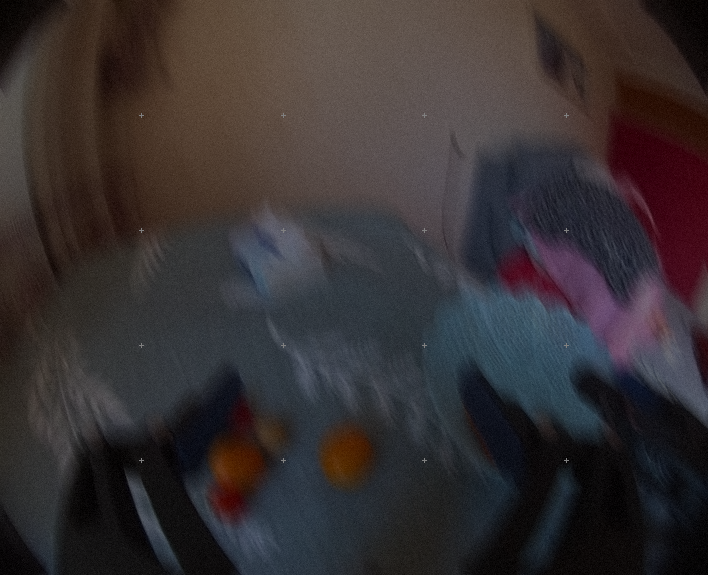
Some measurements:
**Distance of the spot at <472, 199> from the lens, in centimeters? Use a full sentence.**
The estimated depth of the spot at <472, 199> from the camera is 143.7 cm.

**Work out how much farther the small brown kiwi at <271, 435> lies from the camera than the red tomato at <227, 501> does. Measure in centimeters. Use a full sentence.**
With the red tomato at <227, 501> set to zero depth, the small brown kiwi at <271, 435> sits at 5.1 cm.

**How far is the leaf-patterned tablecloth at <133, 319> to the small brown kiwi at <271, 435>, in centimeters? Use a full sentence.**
The real-world distance between the leaf-patterned tablecloth at <133, 319> and the small brown kiwi at <271, 435> is approximately 27.0 cm.

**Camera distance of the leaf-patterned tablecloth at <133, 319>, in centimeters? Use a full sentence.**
The leaf-patterned tablecloth at <133, 319> has a depth from the camera of 28.5 cm.

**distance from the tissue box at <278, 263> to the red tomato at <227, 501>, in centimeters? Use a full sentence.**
distance from the tissue box at <278, 263> to the red tomato at <227, 501> is roughly 26.7 cm

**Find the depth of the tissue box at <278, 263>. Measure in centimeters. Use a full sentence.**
The tissue box at <278, 263> has a depth from the camera of 32.9 cm.

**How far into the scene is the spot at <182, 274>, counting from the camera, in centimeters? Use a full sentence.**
From where the picture was taken, the spot at <182, 274> is about 37.3 cm away.

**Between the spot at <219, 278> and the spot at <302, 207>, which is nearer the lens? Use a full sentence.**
Of the spot at <302, 207> and the spot at <219, 278>, the shallower in depth is the spot at <219, 278>.

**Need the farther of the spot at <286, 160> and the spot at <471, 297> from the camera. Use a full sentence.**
In this photo, of the spot at <286, 160> and the spot at <471, 297>, the more distant one is the spot at <286, 160>.

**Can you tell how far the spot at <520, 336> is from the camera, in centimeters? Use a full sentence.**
The spot at <520, 336> appears at a camera distance of 26.9 cm.

